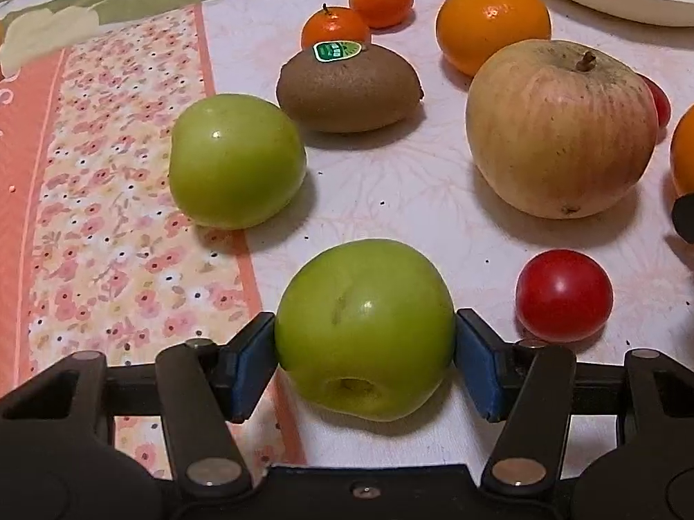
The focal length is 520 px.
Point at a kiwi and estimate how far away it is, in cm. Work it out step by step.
Position in the image: (369, 89)
Edge pixels: (276, 87), (421, 87)
Size in the image = 421 − 276 = 145 px
True size ≈ 6.5 cm
Depth = focal length × true size / size in the image = 520 × 6.5 / 145 = 23.3 cm
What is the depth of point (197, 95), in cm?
27.5
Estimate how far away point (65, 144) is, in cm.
26.3
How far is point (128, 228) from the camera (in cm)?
21.9
